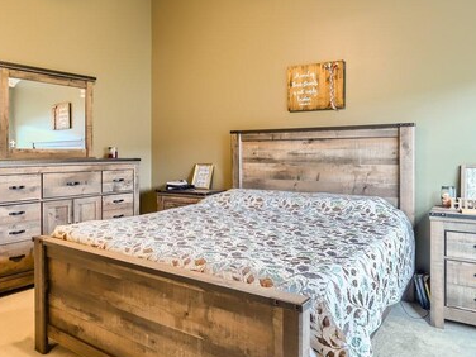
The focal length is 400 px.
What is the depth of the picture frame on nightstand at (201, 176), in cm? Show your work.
Endpoints: (202, 163), (202, 189)
Physical size ≈ 30.2 cm
Apparent size = 189 - 163 = 26 px
Depth = focal length * physical size / apparent size = 400 * 30.2 / 26 = 464.6 cm
